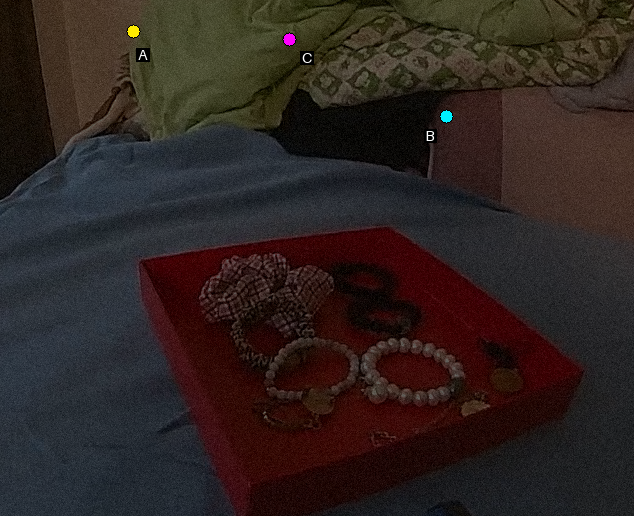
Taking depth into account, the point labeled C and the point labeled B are ten inches apart.
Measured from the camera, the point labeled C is twenty-nine inches away.
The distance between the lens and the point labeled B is thirty inches.
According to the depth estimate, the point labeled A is forty-two inches from the camera.
